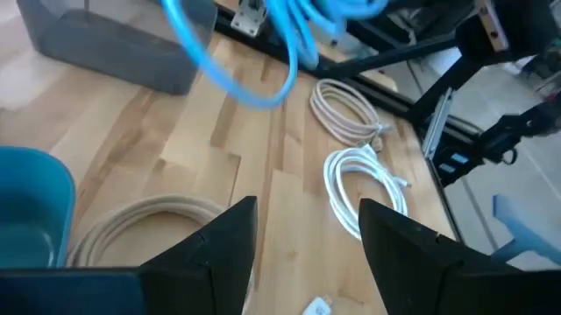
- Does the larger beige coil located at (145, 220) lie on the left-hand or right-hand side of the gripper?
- left
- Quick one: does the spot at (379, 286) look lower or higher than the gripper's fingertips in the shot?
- In the shot, the spot at (379, 286) appears lower than the gripper's fingertips.
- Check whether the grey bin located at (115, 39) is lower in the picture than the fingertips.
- No.
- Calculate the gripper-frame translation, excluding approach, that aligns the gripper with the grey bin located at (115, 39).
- Move the gripper 19.7 cm left and 7.5 cm up.
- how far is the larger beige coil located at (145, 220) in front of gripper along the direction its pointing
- 12.8 cm.
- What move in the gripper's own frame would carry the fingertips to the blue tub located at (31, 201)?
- The hand-frame displacement from the fingertips to the blue tub located at (31, 201) is 18.9 cm left, 4.0 cm down and 8.0 cm forward.
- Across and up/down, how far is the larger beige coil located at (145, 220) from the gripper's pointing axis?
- The alignment correction needed for the larger beige coil located at (145, 220) in gripper coordinates is 13.7 cm left and 8.5 cm down.
